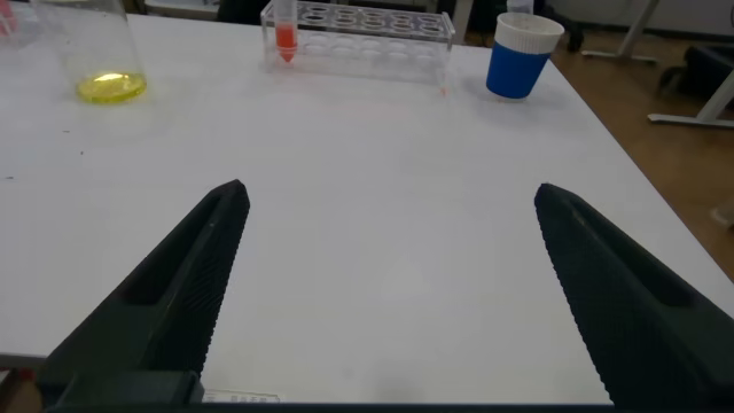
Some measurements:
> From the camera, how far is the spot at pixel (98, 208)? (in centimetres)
~29.7cm
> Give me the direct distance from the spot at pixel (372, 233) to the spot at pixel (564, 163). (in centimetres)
~23.9cm
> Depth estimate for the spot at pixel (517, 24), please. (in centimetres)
~46.6cm
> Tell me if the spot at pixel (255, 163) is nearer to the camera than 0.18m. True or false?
false
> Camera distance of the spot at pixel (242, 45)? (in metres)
~0.555m
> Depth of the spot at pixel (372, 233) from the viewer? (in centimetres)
~30.2cm
